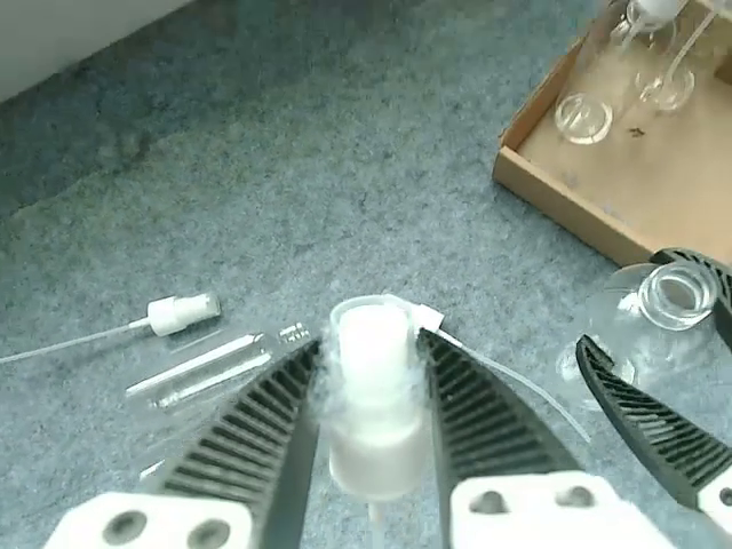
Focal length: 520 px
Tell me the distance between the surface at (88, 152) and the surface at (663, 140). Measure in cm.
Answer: roughly 40.0 cm
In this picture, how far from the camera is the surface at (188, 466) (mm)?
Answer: roughly 91 mm
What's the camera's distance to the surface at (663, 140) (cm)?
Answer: roughly 33.6 cm
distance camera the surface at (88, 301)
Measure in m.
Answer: roughly 0.358 m
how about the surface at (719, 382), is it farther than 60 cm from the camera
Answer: no
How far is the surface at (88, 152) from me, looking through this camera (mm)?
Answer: roughly 382 mm
